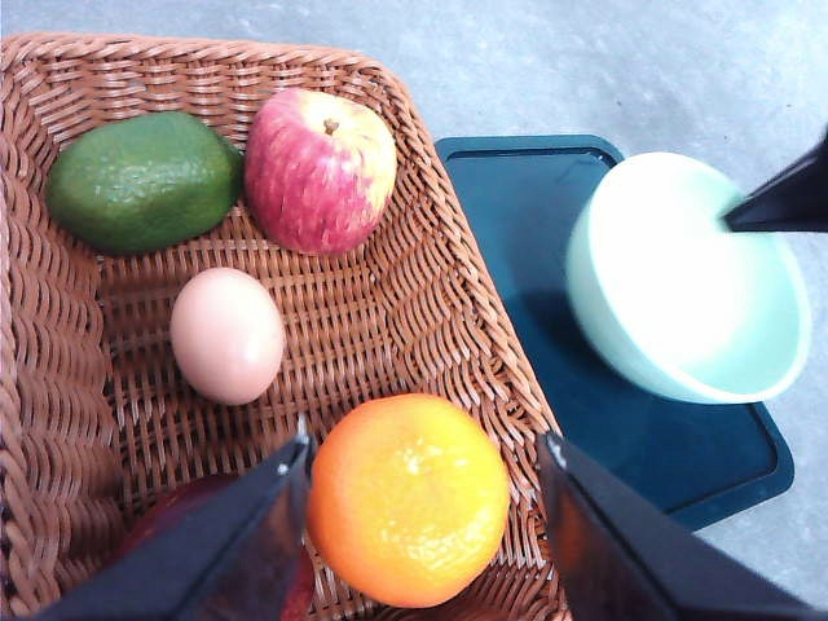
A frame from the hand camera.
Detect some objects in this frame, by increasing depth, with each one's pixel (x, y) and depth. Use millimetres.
1. brown wicker basket: [98, 421]; 231 mm
2. brown egg: [228, 338]; 233 mm
3. green avocado: [145, 183]; 242 mm
4. red apple: [320, 168]; 255 mm
5. dark teal tray: [522, 198]; 399 mm

